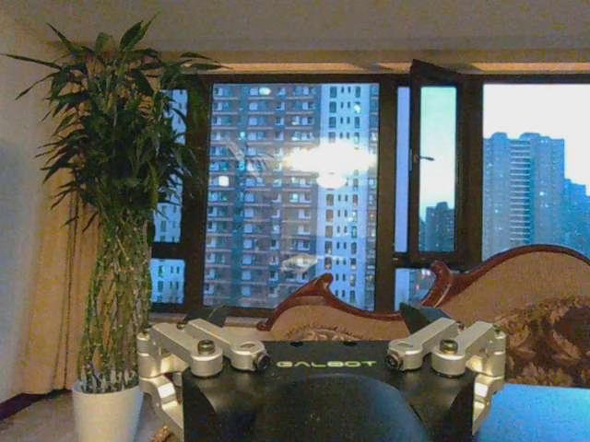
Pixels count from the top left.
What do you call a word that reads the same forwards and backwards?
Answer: A palindrome
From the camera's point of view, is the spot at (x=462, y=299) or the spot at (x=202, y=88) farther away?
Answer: the spot at (x=202, y=88)
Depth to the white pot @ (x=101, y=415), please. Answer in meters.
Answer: ~1.58m
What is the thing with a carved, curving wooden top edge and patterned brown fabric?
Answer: It is an ornate upholstered sofa.
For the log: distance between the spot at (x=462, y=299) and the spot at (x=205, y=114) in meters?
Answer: ~2.02m
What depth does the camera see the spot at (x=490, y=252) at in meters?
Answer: ~2.44m
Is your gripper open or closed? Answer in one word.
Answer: Open
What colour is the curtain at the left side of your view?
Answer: Beige or tan
